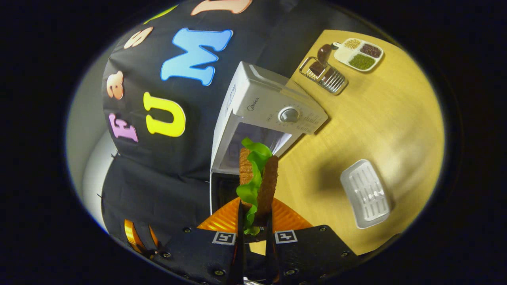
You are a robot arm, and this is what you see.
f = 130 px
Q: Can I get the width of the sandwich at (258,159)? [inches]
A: The width of the sandwich at (258,159) is 1.3 inches.
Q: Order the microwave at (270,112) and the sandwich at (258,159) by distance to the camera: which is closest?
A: Between the sandwich at (258,159) and the microwave at (270,112), the nearer to the camera turns out to be the sandwich.
